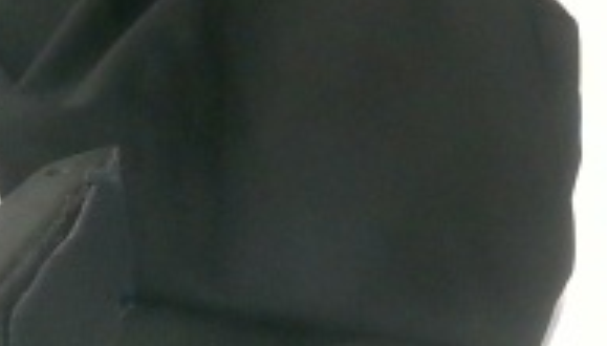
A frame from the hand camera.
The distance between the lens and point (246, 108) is 17.5 centimetres.
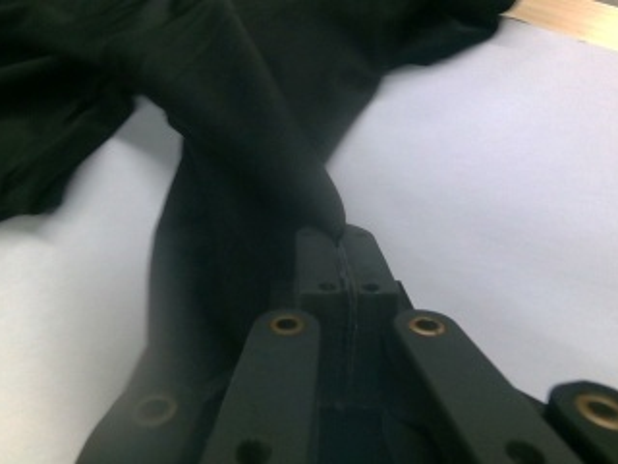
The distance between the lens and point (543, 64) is 24.4 centimetres.
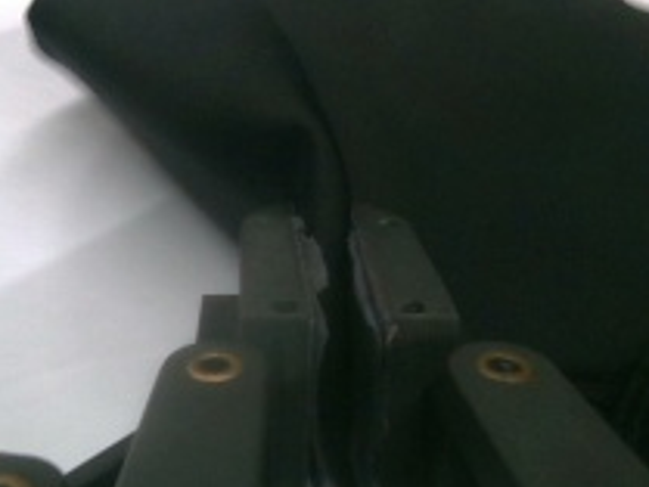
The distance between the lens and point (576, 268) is 17.8 centimetres.
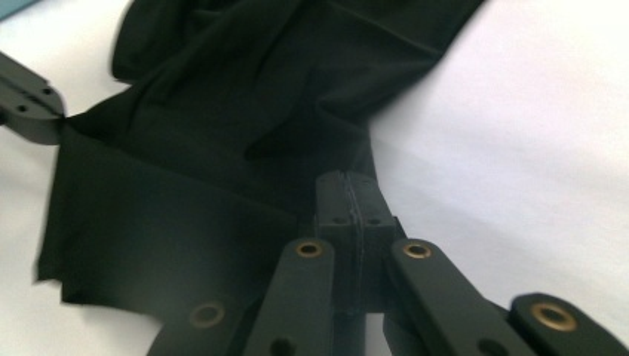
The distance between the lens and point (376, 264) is 8.0 centimetres.
